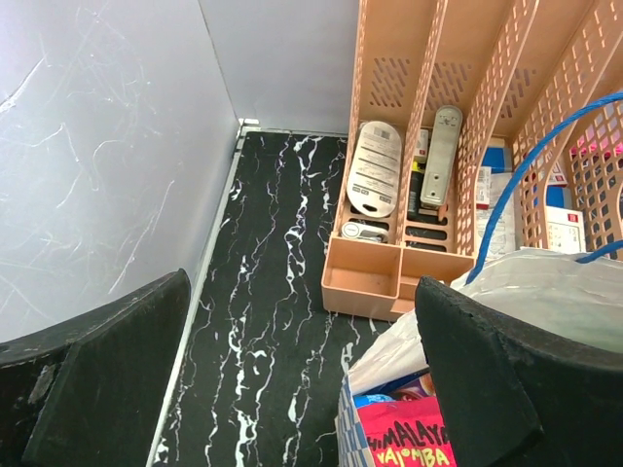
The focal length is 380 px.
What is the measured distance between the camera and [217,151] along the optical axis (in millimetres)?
596

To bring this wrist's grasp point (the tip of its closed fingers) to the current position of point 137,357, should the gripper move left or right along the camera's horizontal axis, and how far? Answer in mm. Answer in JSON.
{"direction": "left", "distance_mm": 44}

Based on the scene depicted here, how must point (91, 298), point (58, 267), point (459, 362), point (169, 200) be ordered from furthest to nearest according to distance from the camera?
point (169, 200) → point (91, 298) → point (58, 267) → point (459, 362)

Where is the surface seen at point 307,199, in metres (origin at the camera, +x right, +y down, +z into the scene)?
(0.004, -0.055, 0.577)

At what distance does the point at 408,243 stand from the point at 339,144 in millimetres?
205

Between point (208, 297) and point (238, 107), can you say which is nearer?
point (208, 297)

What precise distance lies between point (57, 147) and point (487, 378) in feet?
1.060

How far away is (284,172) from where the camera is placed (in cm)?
60.4

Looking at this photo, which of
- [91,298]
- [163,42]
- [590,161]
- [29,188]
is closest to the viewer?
[29,188]

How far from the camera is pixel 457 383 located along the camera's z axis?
0.107 m

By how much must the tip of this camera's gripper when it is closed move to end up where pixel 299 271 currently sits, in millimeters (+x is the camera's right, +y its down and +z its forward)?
(-5, 30, 374)

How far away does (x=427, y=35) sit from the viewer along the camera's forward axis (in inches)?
18.48

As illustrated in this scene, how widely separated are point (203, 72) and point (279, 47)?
0.111 metres

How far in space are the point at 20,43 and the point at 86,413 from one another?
27.5cm

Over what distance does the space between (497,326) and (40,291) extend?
12.53 inches

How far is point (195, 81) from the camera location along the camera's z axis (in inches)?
19.58

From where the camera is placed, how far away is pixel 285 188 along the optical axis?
590mm

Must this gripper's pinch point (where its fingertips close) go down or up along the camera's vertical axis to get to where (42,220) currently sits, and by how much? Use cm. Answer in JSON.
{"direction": "up", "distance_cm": 3.1}

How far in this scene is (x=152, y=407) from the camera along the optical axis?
115mm

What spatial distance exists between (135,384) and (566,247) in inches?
20.54

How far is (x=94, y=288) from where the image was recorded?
13.79 inches

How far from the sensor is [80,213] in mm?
321

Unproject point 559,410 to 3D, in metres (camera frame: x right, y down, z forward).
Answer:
(0.043, 0.030, 0.064)

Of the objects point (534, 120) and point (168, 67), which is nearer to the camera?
point (168, 67)

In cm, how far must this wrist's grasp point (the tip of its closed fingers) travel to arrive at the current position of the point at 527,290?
20.7

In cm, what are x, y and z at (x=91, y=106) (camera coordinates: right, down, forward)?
(-18.0, -10.9, 31.8)

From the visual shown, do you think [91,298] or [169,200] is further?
[169,200]
